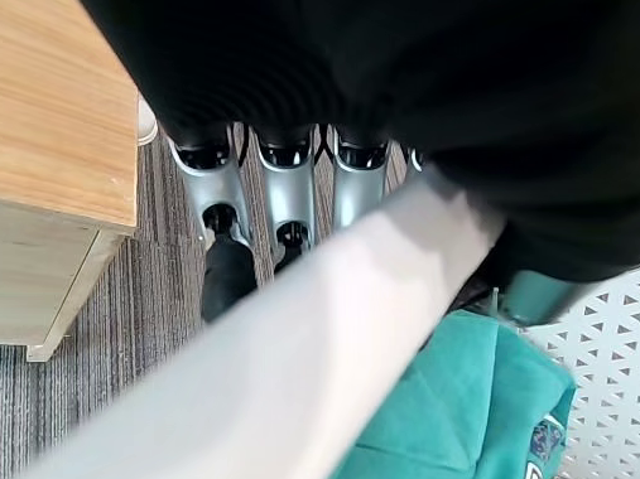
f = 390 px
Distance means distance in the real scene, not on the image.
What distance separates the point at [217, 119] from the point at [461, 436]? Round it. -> 0.14 m.
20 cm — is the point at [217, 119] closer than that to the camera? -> Yes.
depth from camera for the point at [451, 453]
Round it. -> 0.14 m.
